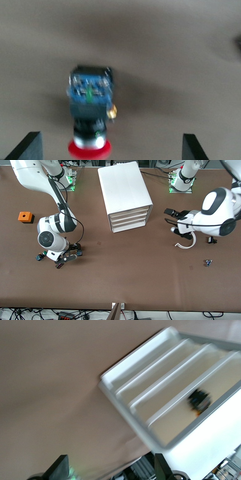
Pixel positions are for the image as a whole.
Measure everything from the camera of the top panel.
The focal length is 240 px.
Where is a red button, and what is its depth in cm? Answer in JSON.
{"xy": [90, 154], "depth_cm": 20.8}
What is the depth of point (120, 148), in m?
0.238
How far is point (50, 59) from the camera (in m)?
0.218
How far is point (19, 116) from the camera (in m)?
0.232
